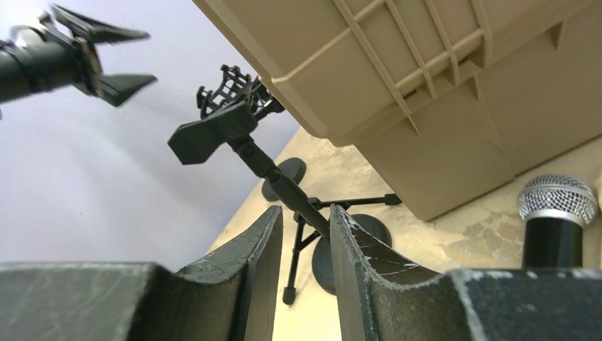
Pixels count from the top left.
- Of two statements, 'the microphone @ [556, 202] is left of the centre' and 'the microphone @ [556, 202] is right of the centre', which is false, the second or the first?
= the first
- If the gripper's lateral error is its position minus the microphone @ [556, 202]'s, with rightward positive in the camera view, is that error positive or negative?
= negative
